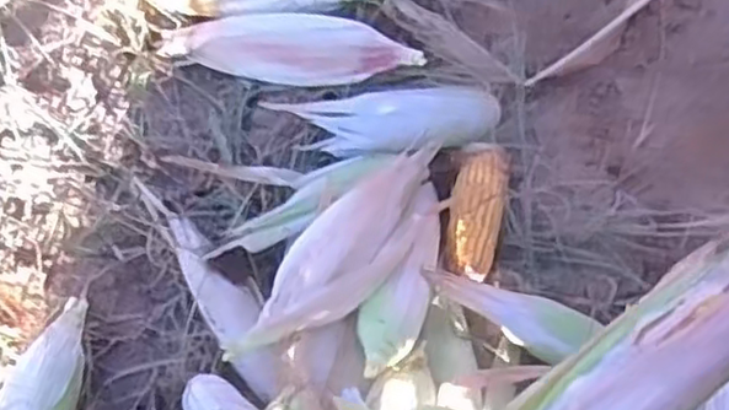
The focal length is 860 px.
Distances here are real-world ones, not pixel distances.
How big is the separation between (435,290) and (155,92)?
14.65 inches

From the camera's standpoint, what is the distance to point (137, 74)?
923mm

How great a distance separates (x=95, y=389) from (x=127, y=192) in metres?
0.197

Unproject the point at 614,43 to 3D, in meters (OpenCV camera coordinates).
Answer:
(0.284, -0.184, 1.013)

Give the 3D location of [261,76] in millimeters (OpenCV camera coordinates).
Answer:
(-113, -140, 933)

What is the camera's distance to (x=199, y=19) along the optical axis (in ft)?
3.151

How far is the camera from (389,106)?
0.926m

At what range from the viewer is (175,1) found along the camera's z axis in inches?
37.64

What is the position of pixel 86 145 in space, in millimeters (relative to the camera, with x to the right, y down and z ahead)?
(-285, -61, 864)

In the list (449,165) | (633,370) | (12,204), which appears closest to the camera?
(633,370)

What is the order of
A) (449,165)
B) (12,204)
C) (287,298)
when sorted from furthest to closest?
(449,165), (12,204), (287,298)

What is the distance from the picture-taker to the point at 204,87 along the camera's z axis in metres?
0.950

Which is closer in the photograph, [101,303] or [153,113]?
[101,303]

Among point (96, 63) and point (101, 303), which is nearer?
point (101, 303)

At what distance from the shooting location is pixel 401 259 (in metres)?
0.804

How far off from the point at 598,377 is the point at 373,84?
58.3cm

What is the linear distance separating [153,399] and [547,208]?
43.3 cm

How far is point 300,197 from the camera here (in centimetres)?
85.2

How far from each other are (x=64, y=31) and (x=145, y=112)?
152 mm

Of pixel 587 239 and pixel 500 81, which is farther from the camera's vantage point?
pixel 500 81

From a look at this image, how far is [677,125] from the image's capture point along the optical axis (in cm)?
95.1

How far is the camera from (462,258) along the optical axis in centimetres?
85.6

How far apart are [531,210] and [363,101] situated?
0.211 meters
